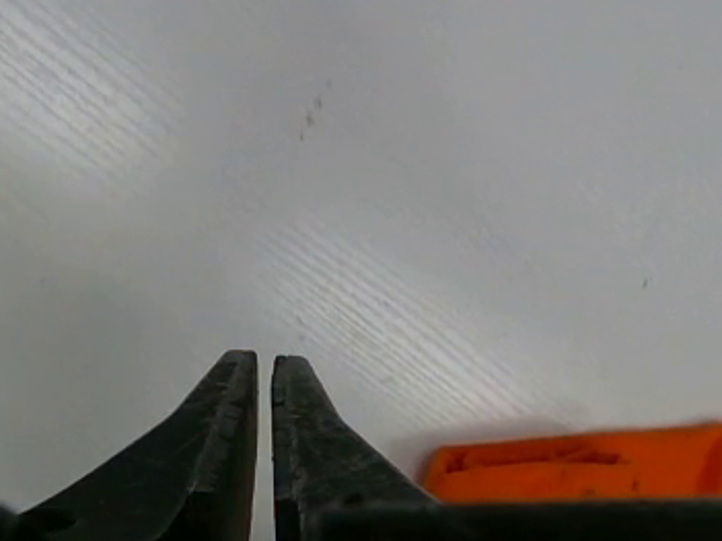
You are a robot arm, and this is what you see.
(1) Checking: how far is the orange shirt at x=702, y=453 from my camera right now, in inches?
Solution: Its depth is about 16.2 inches.
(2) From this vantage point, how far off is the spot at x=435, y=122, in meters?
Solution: I'd estimate 0.338 meters.
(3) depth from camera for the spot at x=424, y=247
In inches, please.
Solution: Depth: 13.5 inches.
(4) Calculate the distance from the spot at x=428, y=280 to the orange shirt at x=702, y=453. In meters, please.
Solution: About 0.178 meters.
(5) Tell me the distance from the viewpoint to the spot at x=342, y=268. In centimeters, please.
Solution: Close to 33.0 centimeters.
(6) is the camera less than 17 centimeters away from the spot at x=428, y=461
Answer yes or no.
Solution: no
